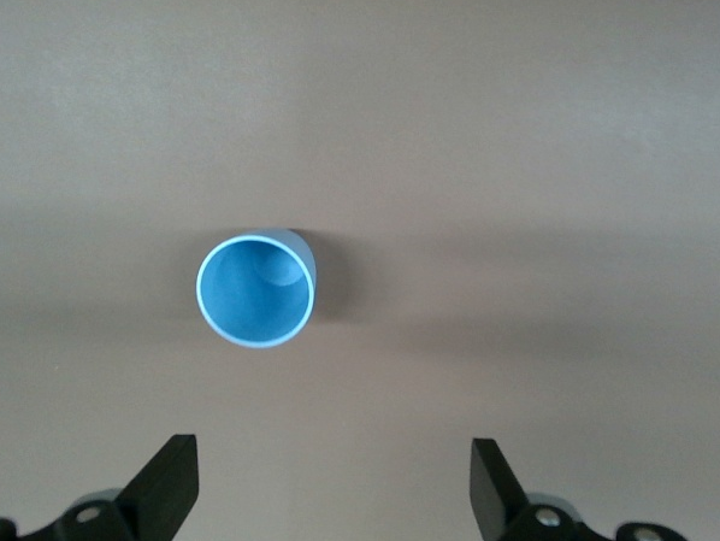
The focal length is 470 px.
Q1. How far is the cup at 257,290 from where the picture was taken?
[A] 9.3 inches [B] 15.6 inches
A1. [B]

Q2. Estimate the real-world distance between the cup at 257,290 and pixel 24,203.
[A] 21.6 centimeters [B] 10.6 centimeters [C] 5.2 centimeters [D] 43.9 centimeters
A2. [A]

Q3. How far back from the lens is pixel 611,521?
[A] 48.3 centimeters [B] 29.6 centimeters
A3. [A]

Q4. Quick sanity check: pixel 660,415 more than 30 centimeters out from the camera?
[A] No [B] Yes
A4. [B]

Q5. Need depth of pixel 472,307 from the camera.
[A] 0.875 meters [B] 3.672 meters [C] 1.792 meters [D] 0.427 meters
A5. [D]

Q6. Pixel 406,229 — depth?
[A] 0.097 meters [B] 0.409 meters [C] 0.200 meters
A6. [B]

